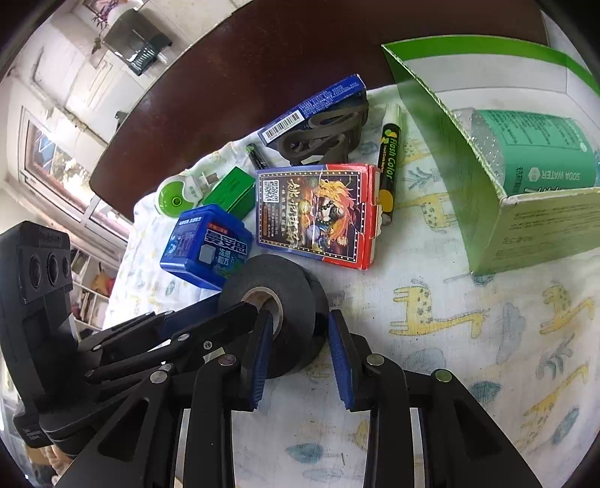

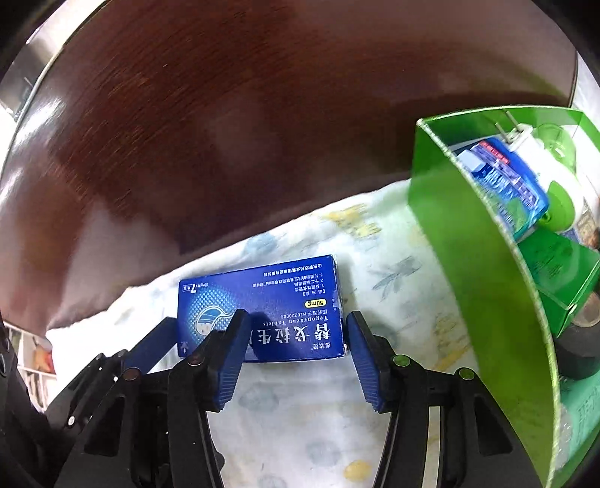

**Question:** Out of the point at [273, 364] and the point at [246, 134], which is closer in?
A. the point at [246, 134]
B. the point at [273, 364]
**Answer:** A

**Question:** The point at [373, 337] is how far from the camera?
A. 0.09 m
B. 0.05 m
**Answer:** A

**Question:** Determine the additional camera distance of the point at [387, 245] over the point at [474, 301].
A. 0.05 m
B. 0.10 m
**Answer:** A

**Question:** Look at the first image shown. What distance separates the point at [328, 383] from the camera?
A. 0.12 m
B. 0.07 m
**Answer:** A

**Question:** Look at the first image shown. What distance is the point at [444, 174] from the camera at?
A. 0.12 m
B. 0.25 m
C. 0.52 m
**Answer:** A

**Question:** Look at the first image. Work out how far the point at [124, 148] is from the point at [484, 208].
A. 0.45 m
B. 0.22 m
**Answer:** A

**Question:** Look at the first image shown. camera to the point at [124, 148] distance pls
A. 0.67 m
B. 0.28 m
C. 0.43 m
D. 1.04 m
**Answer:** B

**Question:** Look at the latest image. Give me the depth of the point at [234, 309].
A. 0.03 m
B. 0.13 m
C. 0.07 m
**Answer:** B

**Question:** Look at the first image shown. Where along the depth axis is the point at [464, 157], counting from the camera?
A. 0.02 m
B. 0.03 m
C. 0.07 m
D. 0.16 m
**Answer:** C

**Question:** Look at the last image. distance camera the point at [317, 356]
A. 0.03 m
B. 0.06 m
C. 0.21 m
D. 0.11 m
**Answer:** D

